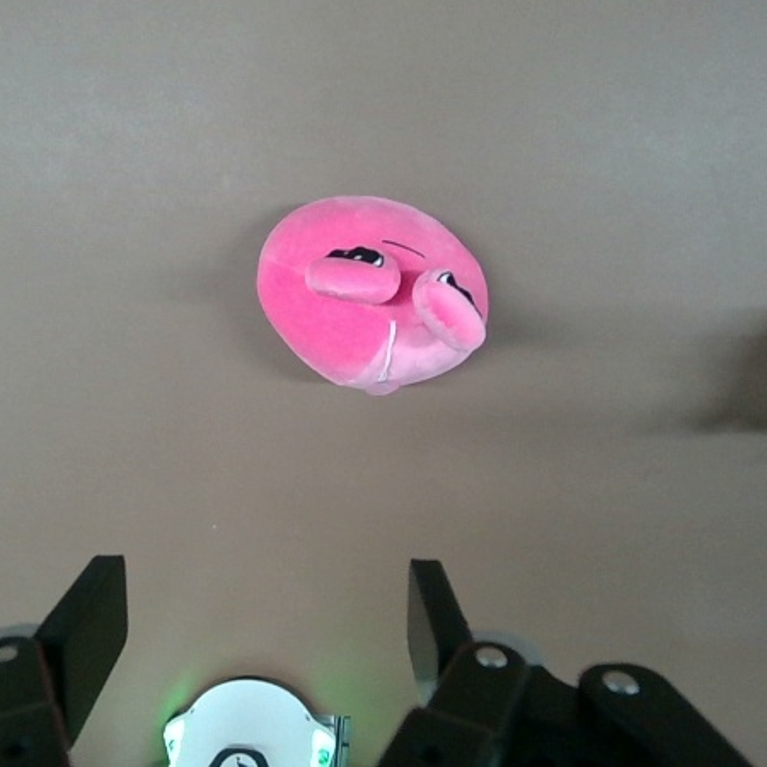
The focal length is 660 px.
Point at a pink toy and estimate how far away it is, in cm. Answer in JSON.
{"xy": [374, 294], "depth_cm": 41.9}
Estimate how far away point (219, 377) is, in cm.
62.4
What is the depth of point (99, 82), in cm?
57.1
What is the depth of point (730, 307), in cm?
59.2
